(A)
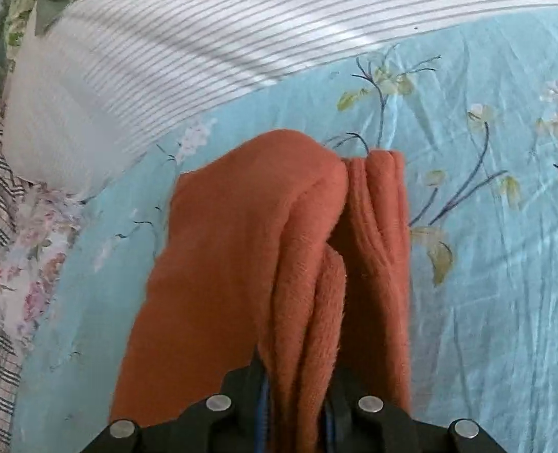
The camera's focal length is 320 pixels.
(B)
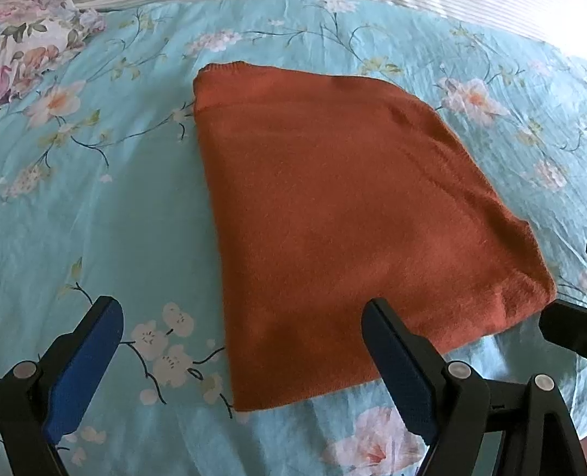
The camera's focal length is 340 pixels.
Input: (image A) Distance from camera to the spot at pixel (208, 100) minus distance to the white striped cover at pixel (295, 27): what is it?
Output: 103 mm
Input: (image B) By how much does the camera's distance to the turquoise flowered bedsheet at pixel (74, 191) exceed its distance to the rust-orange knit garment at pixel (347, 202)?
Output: 36 mm
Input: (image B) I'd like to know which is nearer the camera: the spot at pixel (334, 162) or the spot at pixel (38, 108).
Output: the spot at pixel (334, 162)
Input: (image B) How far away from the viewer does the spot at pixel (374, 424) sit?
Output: 179 mm
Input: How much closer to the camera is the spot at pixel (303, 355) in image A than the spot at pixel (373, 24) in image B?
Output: 390 mm
